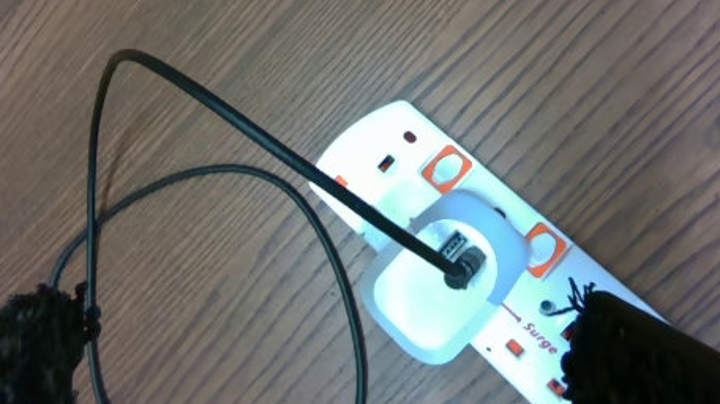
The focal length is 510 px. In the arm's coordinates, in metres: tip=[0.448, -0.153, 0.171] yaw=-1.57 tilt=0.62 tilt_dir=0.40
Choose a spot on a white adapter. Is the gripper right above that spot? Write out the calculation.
White adapter: at (425, 313)
Spot straight below the gripper: (409, 252)
Error right in the picture ≈ 0.005 m
Error up in the picture ≈ -0.024 m
Picture right, in the arm's axes = (cos(yaw), sin(yaw)) = (cos(-1.57), sin(-1.57)) = (0.001, -1.000)
Picture up, in the arm's axes = (-sin(yaw), cos(yaw)) = (1.000, 0.001)
Move = error right × picture right + error up × picture up = 0.005 × (0.001, -1.000) + (-0.024) × (1.000, 0.001) = (-0.024, -0.005) m
New position = tip + move = (0.448, -0.153) + (-0.024, -0.005) = (0.424, -0.158) m
Length of the move = √((-0.024)² + (-0.005)²) = 0.025 m
Lined up (within 0.02 m)? 0.025 ≥ 0.02, so no
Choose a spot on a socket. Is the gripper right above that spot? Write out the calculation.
Socket: at (423, 169)
Spot straight below the gripper: (409, 252)
Error right in the picture ≈ 0.003 m
Error up in the picture ≈ 0.035 m
Picture right, in the arm's axes = (cos(yaw), sin(yaw)) = (cos(-1.57), sin(-1.57)) = (0.001, -1.000)
Picture up, in the arm's axes = (-sin(yaw), cos(yaw)) = (1.000, 0.001)
Move = error right × picture right + error up × picture up = 0.003 × (0.001, -1.000) + 0.035 × (1.000, 0.001) = (0.035, -0.003) m
New position = tip + move = (0.448, -0.153) + (0.035, -0.003) = (0.483, -0.156) m
Length of the move = √(0.035² + (-0.003)²) = 0.035 m
Lined up (within 0.02 m)? 0.035 ≥ 0.02, so no
